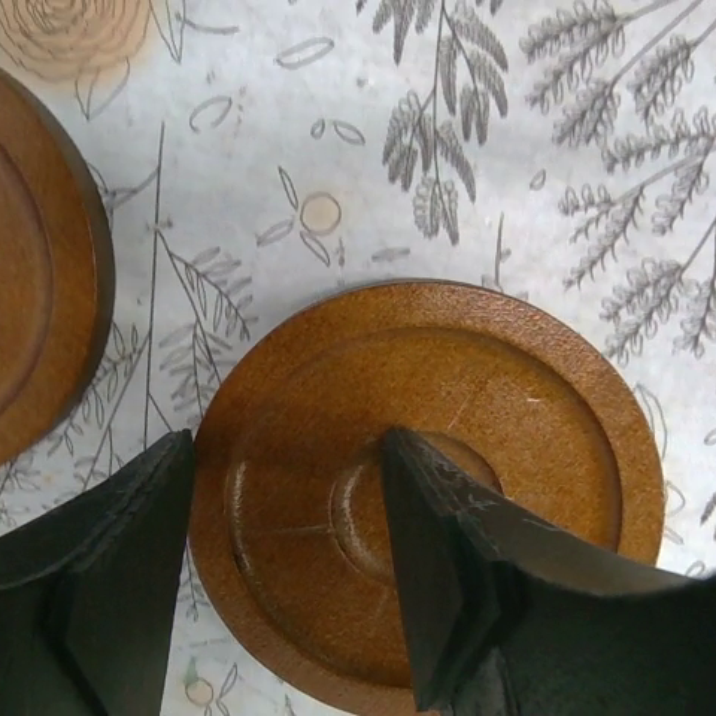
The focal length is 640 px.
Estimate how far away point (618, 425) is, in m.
0.141
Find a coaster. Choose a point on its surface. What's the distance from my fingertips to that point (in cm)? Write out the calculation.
Where the fingertips would meet: at (296, 445), depth ≈ 14.9 cm
Coaster: at (440, 358), depth ≈ 14.3 cm
Forward = object depth − fingertip depth = 14.3 − 14.9 = -0.6 cm
Right of the fingertips ≈ 3.2 cm
Down from the fingertips ≈ -2.0 cm
Straight-line distance = √(forward² + right² + down²) = √((-0.6)² + 3.2² + (-2.0)²) = 3.8 cm
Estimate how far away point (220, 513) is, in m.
0.152
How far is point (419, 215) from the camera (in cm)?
14.5
